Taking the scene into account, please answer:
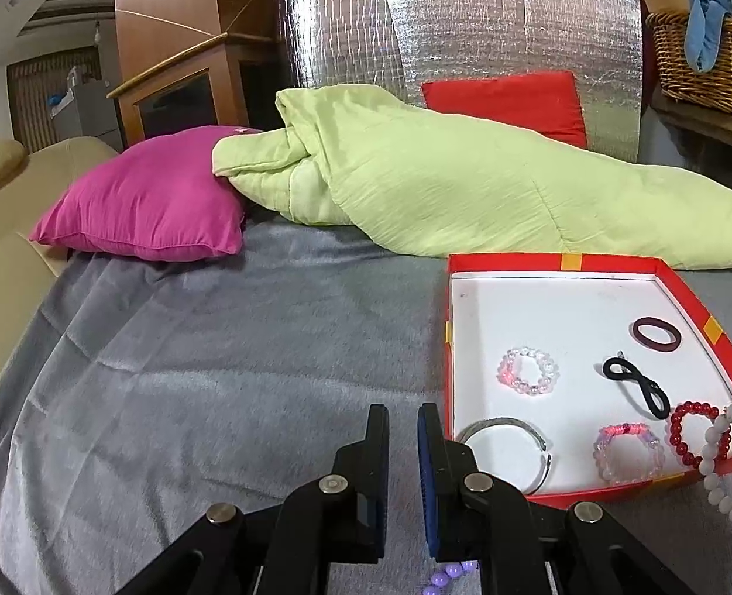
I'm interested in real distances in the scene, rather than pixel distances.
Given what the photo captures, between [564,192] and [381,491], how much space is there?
41.9 centimetres

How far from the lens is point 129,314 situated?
1.529 feet

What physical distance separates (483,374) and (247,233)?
16.73 inches

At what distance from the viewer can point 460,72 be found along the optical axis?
2.659 ft

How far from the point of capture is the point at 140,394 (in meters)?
0.317

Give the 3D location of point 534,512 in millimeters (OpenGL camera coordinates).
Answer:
(38, -49, -65)

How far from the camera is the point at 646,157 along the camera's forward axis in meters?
0.790

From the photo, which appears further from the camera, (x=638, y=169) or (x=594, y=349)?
(x=638, y=169)

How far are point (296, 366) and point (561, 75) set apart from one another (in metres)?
0.964

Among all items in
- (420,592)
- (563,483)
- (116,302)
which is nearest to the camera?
(420,592)

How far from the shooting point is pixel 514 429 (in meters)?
0.220

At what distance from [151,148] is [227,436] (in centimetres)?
55.2

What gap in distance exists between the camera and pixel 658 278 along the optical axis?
12.68 inches

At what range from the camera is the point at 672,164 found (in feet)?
2.485

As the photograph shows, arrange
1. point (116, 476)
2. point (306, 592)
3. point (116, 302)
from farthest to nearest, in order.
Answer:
point (116, 302) → point (116, 476) → point (306, 592)

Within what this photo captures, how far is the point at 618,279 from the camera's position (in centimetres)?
33.9

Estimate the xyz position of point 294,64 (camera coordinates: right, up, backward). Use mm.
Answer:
(-222, 679, -874)

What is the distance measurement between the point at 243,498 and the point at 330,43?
104.8cm

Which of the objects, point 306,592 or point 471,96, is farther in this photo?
point 471,96

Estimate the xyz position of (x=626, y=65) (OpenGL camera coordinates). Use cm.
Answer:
(68.1, 65.9, -62.9)

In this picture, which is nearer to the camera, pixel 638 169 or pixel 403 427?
pixel 403 427

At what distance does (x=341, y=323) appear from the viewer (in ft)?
1.177

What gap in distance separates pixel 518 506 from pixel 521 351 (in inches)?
9.17
